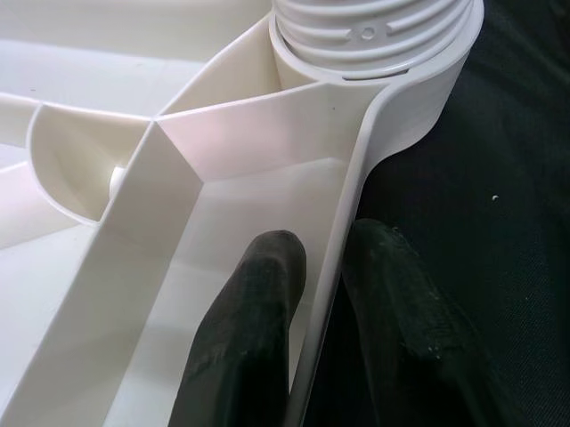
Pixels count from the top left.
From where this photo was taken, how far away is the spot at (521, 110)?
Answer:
5.1 inches
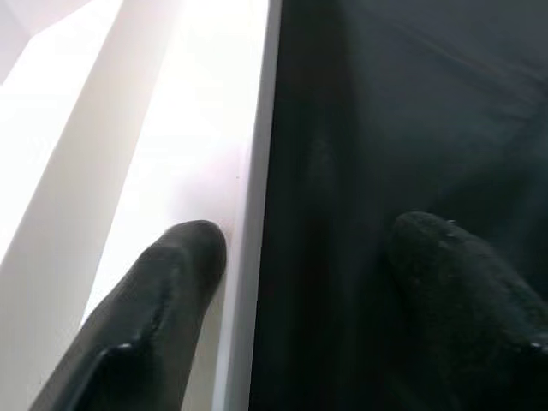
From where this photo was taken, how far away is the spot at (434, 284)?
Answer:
2.9 inches
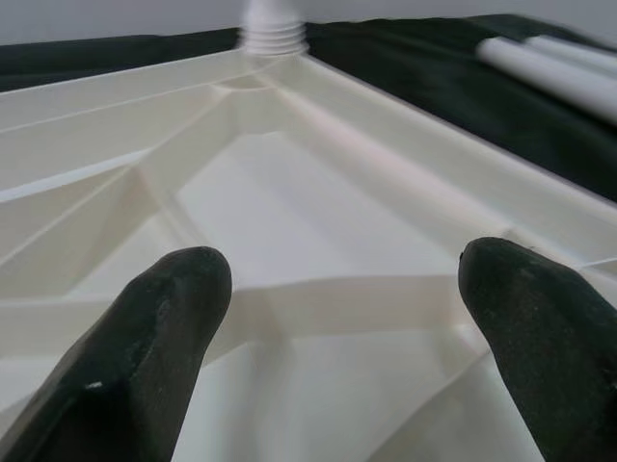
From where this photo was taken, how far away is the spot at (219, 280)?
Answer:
3.8 inches
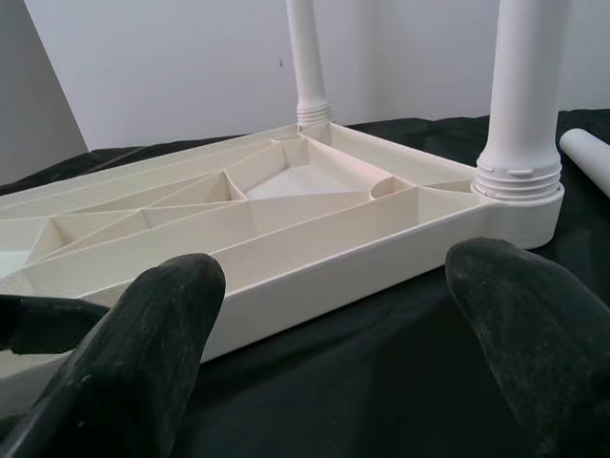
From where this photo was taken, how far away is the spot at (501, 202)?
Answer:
10.3 inches
